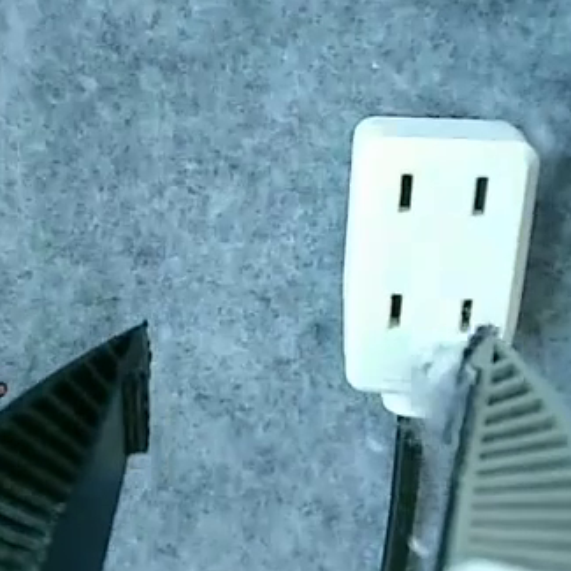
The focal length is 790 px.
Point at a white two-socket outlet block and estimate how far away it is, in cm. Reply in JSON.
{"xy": [441, 188], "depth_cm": 13.2}
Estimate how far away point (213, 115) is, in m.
0.157
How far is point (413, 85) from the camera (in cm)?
14.7
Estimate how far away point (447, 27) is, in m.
0.143
